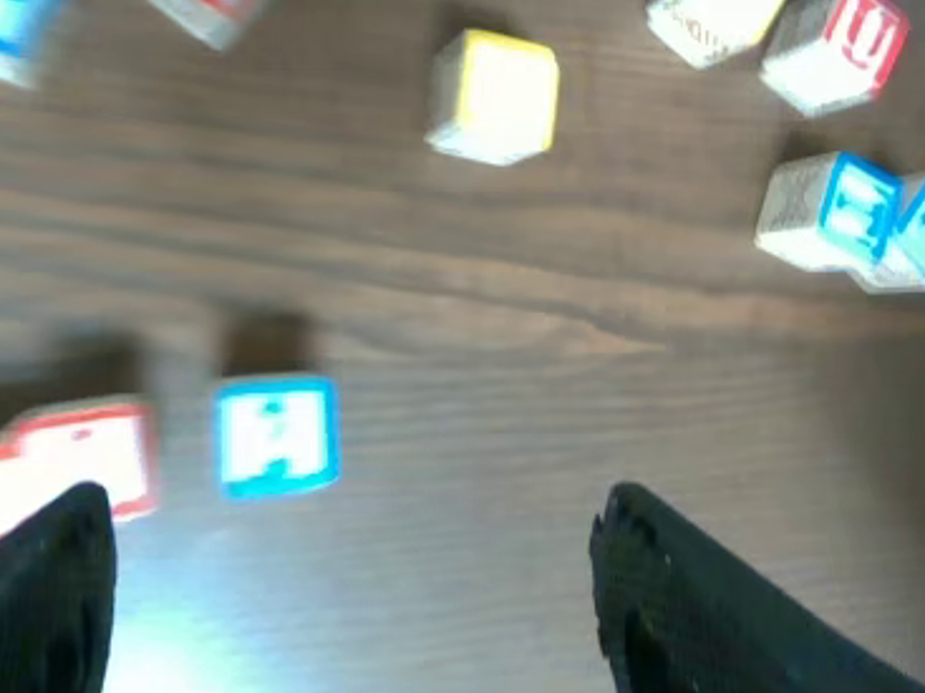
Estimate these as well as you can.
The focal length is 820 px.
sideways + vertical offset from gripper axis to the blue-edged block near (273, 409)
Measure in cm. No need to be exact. left: 2 and down: 7
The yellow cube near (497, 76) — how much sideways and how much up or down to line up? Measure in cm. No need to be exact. right: 5 and up: 1
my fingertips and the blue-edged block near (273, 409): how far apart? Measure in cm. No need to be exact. 13
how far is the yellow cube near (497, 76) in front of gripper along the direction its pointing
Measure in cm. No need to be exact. 17
